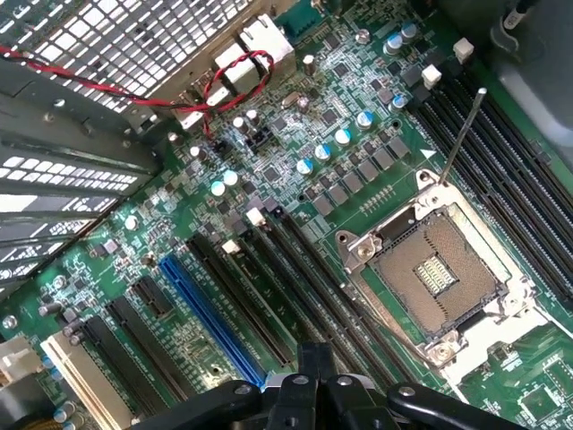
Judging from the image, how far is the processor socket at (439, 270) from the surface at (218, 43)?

6.6 in

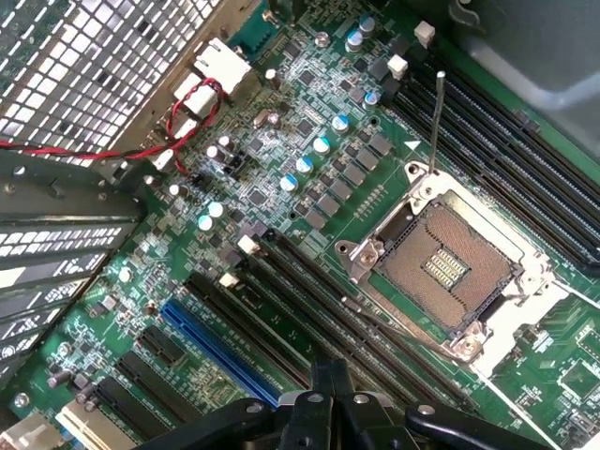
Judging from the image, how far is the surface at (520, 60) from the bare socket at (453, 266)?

4.2 in

